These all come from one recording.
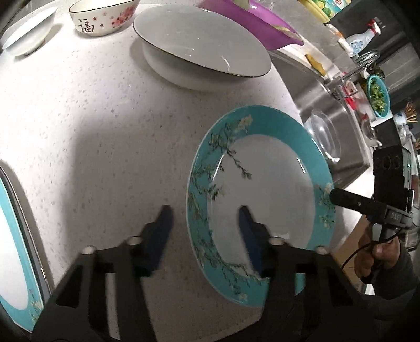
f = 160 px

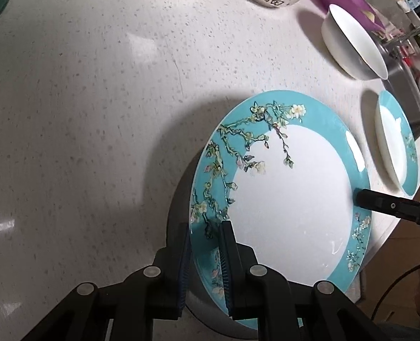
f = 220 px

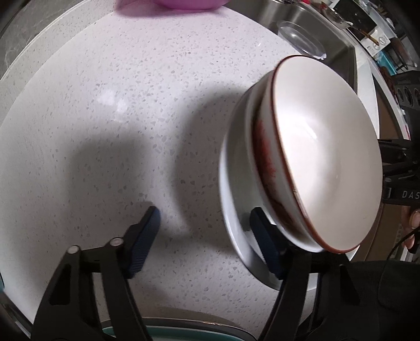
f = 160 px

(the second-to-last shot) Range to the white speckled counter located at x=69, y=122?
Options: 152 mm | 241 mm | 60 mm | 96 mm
152 mm
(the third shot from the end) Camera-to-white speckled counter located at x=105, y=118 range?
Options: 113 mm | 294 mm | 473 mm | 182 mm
113 mm
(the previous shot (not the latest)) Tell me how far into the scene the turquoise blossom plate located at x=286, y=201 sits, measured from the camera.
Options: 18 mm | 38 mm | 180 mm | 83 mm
180 mm
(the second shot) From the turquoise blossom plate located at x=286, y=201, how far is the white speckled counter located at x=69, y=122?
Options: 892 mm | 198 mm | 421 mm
198 mm
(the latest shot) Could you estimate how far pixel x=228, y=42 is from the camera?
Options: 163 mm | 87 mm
163 mm
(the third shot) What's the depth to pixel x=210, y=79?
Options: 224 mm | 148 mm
148 mm
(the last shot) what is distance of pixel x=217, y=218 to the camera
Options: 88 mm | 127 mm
127 mm
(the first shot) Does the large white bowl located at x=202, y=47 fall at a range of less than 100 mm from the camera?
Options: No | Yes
No
